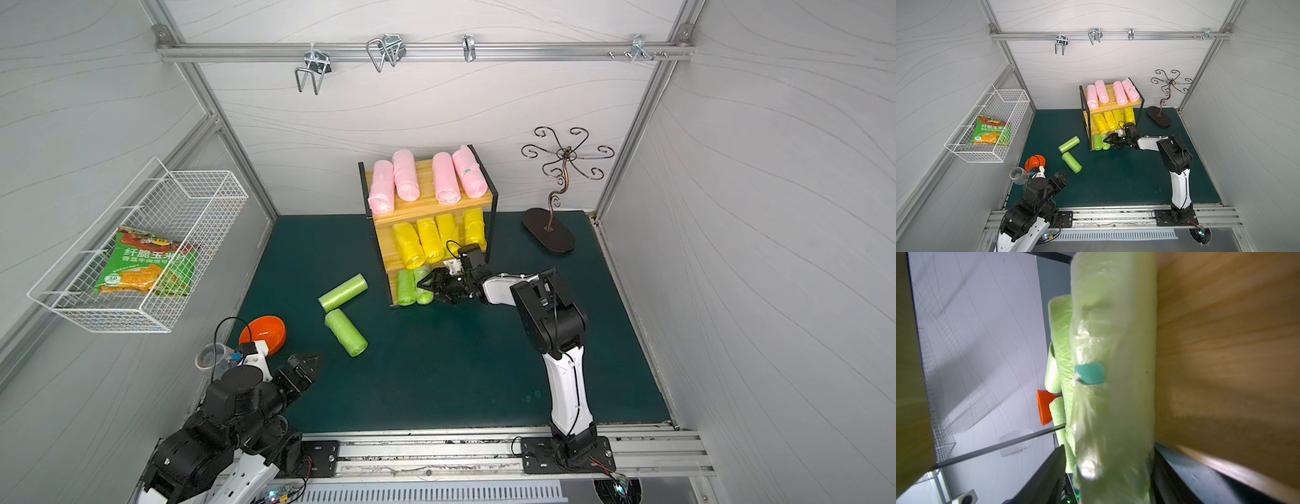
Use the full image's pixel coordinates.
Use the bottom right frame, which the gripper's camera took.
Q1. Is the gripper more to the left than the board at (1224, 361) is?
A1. Yes.

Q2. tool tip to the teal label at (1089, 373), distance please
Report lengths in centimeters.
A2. Roughly 6.0 centimeters.

